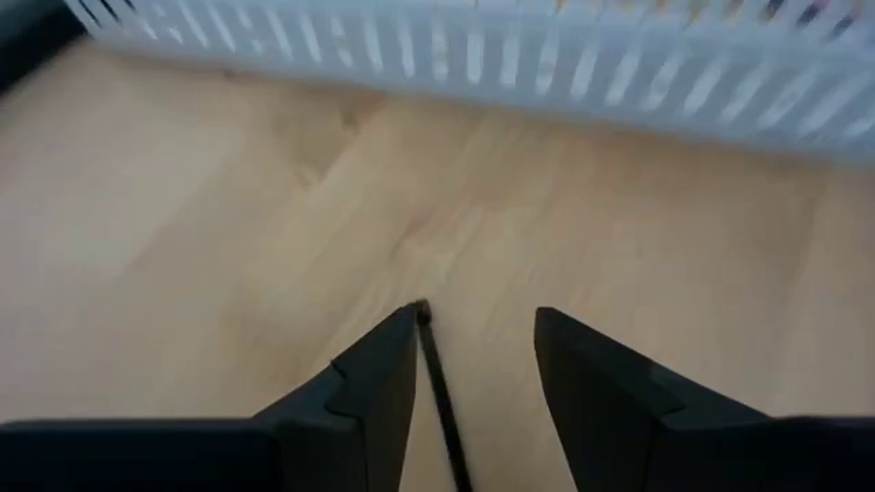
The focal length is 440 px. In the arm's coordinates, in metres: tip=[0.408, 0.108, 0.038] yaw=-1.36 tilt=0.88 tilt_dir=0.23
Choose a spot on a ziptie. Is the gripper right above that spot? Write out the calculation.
Ziptie: pixel (436, 376)
Where the gripper would land: (475, 369)
Error right in the picture ≈ -0.013 m
Error up in the picture ≈ -0.002 m
Picture right, in the arm's axes = (cos(yaw), sin(yaw)) = (cos(-1.36), sin(-1.36)) = (0.209, -0.978)
Picture up, in the arm's axes = (-sin(yaw), cos(yaw)) = (0.978, 0.209)
Move = error right · picture right + error up · picture up = -0.013 · (0.209, -0.978) + (-0.002) · (0.978, 0.209) = (-0.005, 0.012) m
Goal = tip + move = (0.408, 0.108) + (-0.005, 0.012) = (0.403, 0.120) m
Distance to move = √((-0.005)² + 0.012²) = 0.013 m
Lined up (within 0.02 m)? 0.013 < 0.02, so yes
